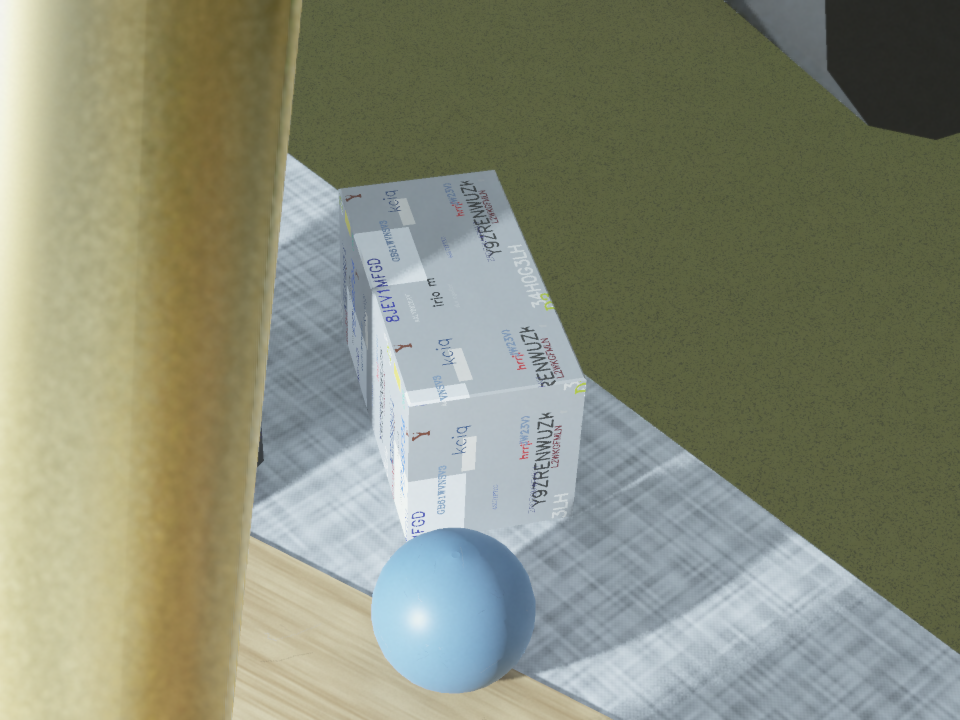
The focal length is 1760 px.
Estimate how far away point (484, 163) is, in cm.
199.6
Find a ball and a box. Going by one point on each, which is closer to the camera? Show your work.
Ball: pixel (453, 610), depth ≈ 58.0 cm
Box: pixel (458, 354), depth ≈ 64.1 cm
Depths: 58.0 < 64.1
Answer: ball
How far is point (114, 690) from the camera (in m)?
0.323
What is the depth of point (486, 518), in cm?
67.1
